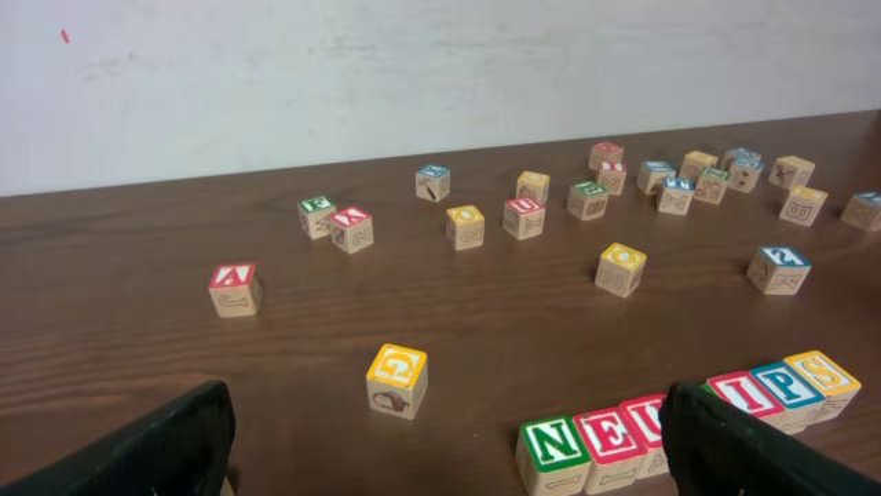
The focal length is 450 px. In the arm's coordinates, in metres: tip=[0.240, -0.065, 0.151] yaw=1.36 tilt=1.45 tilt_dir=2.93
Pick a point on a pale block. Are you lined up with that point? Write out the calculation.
Pale block: pixel (234, 287)
Going straight down, the gripper lands: below the image
Error right in the image ~ -0.156 m
Error up in the image ~ 0.206 m
Image right, in the arm's axes = (cos(yaw), sin(yaw)) = (cos(1.36), sin(1.36)) = (0.209, 0.978)
Image up, in the arm's axes = (-sin(yaw), cos(yaw)) = (-0.978, 0.209)
Move = error right * image right + error up * image up = -0.156 * (0.209, 0.978) + 0.206 * (-0.978, 0.209) = (-0.234, -0.110) m
Goal = tip + move = (0.240, -0.065) + (-0.234, -0.110) = (0.006, -0.175) m
Distance to move = sqrt((-0.234)**2 + (-0.110)**2) = 0.259 m
Lined up (within 0.02 m)? 0.259 >= 0.02, so no
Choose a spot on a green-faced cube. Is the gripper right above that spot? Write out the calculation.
Green-faced cube: pixel (317, 208)
Going straight down, the gripper lands: below the image
Error right in the image ~ -0.121 m
Error up in the image ~ 0.329 m
Image right, in the arm's axes = (cos(yaw), sin(yaw)) = (cos(1.36), sin(1.36)) = (0.209, 0.978)
Image up, in the arm's axes = (-sin(yaw), cos(yaw)) = (-0.978, 0.209)
Move = error right * image right + error up * image up = -0.121 * (0.209, 0.978) + 0.329 * (-0.978, 0.209) = (-0.347, -0.050) m
Goal = tip + move = (0.240, -0.065) + (-0.347, -0.050) = (-0.107, -0.115) m
Distance to move = sqrt((-0.347)**2 + (-0.050)**2) = 0.351 m
Lined up (within 0.02 m)? 0.351 >= 0.02, so no
